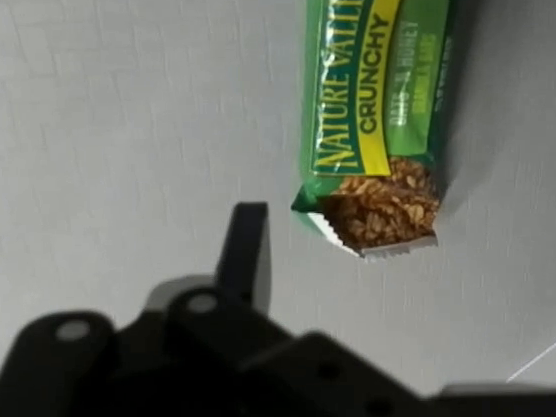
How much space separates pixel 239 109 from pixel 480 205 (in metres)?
0.09

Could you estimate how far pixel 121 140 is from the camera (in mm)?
239

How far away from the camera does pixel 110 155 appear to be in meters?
0.24

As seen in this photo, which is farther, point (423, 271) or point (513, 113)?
point (423, 271)

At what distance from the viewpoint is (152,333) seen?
119 mm

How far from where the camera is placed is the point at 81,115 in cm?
23.4

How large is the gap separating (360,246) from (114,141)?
0.09 meters

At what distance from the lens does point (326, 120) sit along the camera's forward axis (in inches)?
8.30

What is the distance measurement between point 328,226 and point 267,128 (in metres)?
0.04

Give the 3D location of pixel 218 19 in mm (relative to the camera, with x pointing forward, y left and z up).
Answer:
(216, 18, 57)

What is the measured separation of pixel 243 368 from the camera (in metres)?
0.10

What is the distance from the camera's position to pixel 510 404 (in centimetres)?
9.3

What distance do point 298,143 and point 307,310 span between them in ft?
0.24

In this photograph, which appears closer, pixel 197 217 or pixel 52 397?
pixel 52 397

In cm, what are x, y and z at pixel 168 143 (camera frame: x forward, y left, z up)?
(24.0, 3.6, 2.1)

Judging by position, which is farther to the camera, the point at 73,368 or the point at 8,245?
the point at 8,245

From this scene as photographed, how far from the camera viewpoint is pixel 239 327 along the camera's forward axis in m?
0.11
